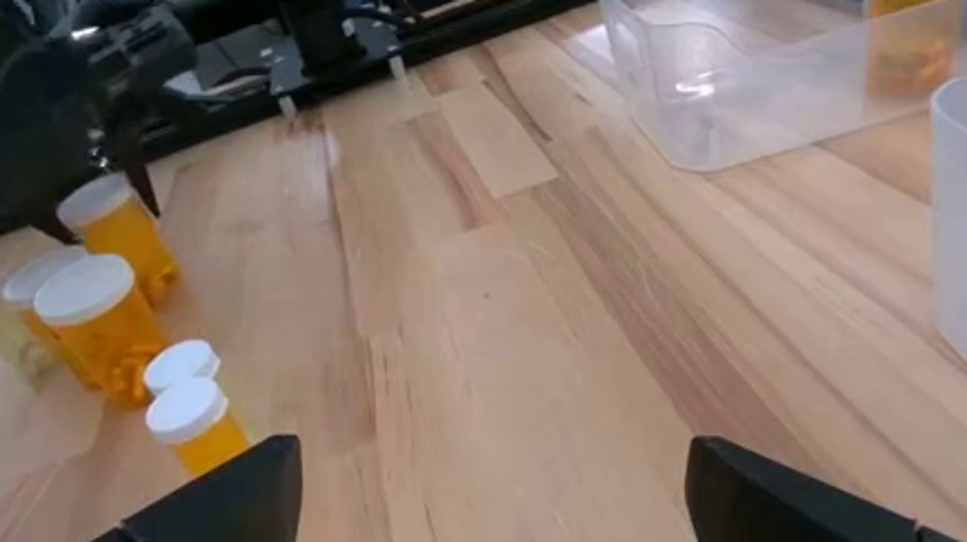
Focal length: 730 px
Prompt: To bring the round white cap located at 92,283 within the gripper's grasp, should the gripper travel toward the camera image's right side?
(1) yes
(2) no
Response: (2) no

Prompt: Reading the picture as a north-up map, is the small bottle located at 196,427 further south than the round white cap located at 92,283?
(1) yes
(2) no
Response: (1) yes

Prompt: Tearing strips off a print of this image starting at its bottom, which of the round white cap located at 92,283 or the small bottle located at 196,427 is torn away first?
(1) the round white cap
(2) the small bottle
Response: (2) the small bottle

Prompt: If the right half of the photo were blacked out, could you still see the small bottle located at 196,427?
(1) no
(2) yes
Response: (2) yes

